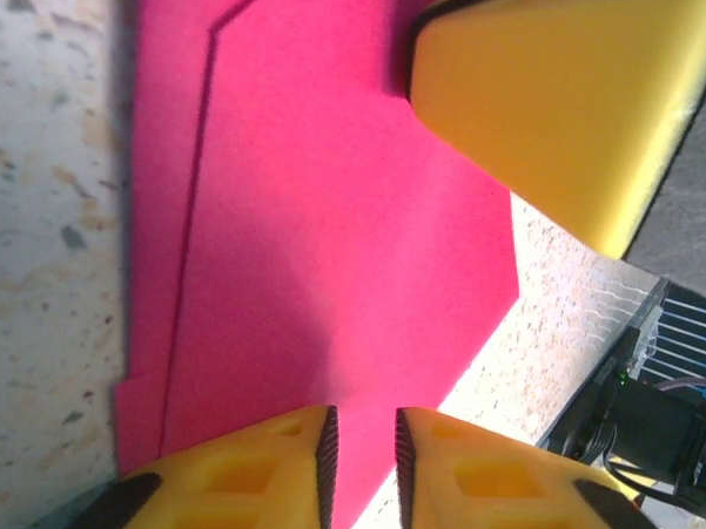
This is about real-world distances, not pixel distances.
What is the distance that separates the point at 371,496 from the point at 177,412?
0.080m

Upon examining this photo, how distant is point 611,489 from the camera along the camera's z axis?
0.059 meters

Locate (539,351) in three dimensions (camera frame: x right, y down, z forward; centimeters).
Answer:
(8.8, 4.1, 21.4)

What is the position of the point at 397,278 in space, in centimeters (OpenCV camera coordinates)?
(1.0, 0.3, 10.2)

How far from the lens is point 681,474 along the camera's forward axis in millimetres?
315

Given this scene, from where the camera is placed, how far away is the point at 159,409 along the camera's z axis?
0.216 feet

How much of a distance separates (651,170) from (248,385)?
67mm

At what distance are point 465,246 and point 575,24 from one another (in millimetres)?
73

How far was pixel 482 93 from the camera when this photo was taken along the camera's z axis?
0.213ft

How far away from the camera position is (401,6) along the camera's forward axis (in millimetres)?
74

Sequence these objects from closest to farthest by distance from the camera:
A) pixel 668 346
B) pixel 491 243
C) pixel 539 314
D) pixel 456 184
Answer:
pixel 456 184, pixel 491 243, pixel 539 314, pixel 668 346

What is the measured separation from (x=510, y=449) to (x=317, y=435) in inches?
1.19

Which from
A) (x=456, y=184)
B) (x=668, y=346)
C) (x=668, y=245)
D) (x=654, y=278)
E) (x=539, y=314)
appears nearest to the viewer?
(x=668, y=245)

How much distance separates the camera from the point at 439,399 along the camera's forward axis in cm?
14.2

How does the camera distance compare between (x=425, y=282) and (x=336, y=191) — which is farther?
(x=425, y=282)

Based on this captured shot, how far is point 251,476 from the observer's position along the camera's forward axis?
2.66 inches

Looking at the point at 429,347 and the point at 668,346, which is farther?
the point at 668,346

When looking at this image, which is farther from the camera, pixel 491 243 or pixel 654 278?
pixel 654 278

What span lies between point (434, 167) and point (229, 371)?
5.8cm

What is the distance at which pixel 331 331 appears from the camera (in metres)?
0.090

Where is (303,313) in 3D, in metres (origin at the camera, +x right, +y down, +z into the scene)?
(-0.009, 0.009, 0.082)

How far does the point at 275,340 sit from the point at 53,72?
0.163 ft

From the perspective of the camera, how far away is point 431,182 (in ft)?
0.325
